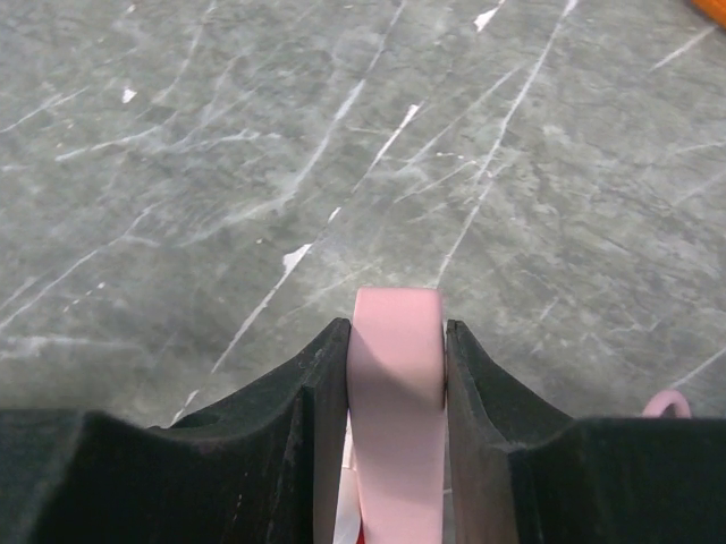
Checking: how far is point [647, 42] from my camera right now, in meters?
0.277 m
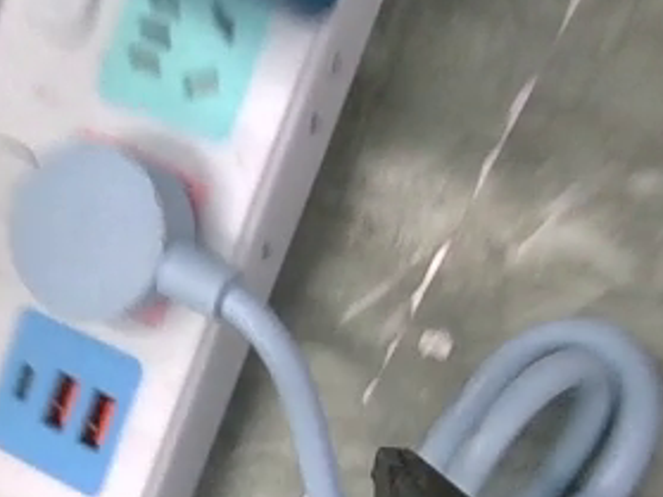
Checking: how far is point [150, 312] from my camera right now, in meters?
0.221 m
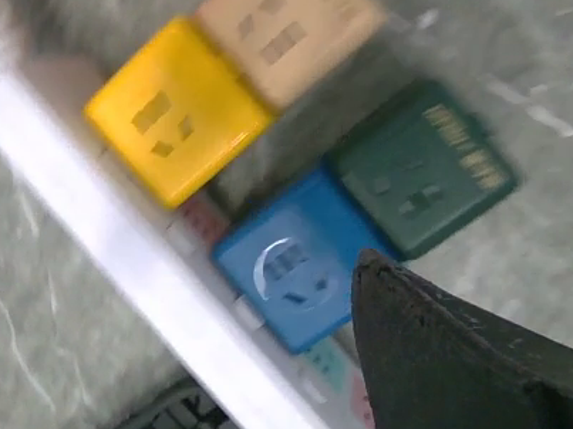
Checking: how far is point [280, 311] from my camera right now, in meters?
0.263 m
